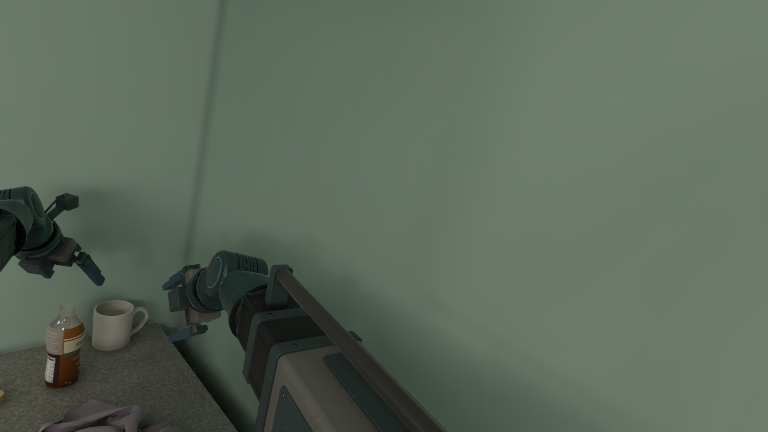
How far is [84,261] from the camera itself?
66.9 cm

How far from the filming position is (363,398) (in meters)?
0.276

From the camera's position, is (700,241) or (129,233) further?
(129,233)

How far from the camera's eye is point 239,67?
2.862ft

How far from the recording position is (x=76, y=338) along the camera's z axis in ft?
2.453

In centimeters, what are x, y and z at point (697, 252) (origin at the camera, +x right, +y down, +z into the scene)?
(29.1, 3.4, 34.6)

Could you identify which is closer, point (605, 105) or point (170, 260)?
point (605, 105)

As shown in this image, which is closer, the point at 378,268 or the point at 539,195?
the point at 539,195

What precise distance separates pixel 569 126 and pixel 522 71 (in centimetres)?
9.1

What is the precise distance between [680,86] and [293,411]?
447 millimetres

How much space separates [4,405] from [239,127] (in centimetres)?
69.6

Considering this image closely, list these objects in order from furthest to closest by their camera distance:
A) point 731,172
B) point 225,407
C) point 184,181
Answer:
point 184,181 > point 225,407 > point 731,172

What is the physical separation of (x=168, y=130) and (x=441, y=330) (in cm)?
81.9

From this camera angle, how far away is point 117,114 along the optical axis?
83.4cm

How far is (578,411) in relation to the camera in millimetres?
411

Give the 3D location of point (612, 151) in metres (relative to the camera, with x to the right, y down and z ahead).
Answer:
(0.239, -0.067, 0.390)

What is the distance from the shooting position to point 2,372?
766mm

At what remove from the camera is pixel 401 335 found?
1.866ft

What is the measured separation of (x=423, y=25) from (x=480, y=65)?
120 mm

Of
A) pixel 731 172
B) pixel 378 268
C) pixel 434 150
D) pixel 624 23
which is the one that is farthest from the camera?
pixel 378 268

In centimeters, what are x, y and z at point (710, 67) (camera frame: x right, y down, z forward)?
(29.8, -13.5, 34.0)

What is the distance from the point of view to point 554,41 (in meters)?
0.426

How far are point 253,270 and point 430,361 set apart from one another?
0.281 metres
